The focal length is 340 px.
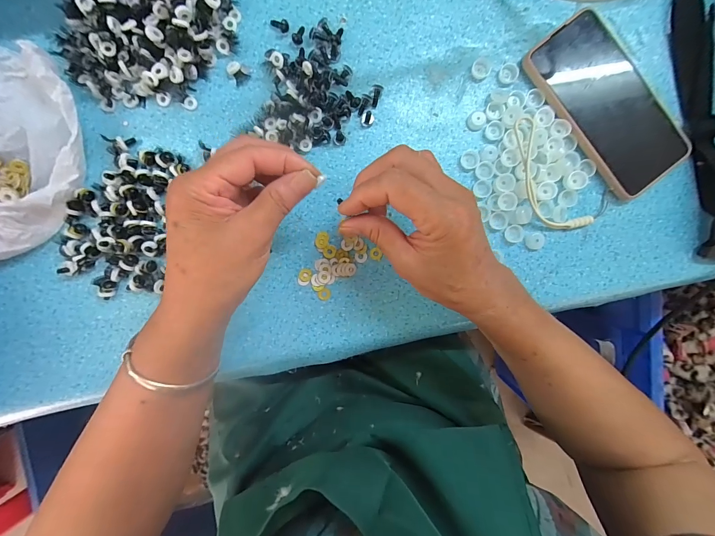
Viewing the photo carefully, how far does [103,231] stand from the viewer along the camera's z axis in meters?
0.293

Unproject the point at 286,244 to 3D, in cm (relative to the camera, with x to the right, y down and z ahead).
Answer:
(-6.5, -2.2, 30.9)

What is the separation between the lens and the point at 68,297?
1.005 ft

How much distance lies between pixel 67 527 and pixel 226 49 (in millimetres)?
371

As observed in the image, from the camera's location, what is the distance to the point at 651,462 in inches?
10.02

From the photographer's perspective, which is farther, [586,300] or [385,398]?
[385,398]

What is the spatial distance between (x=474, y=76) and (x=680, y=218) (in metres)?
0.237

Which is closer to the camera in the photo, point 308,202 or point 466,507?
point 466,507

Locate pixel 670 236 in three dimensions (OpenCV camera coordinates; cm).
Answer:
(29.9, -3.1, 31.2)

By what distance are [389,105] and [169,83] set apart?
0.629ft

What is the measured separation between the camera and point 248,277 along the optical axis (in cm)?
21.3

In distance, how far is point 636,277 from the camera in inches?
12.47

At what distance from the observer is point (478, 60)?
29.9cm

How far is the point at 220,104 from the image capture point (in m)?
0.300

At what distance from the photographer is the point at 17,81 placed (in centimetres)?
27.0

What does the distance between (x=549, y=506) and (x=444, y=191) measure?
0.222 meters

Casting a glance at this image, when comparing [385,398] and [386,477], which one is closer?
[386,477]

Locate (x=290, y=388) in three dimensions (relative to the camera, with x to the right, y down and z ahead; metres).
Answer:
(-0.079, 0.143, 0.403)

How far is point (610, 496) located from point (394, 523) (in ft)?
0.710

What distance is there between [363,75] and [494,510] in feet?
1.139

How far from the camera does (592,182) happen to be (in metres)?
0.304
